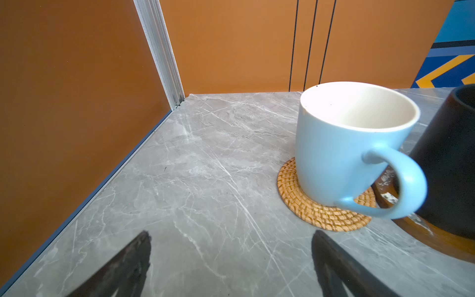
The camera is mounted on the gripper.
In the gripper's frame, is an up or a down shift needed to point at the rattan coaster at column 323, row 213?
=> It's down in the gripper's frame.
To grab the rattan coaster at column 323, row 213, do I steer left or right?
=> Right, I think.
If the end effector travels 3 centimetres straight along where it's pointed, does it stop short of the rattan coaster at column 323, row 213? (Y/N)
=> Y.
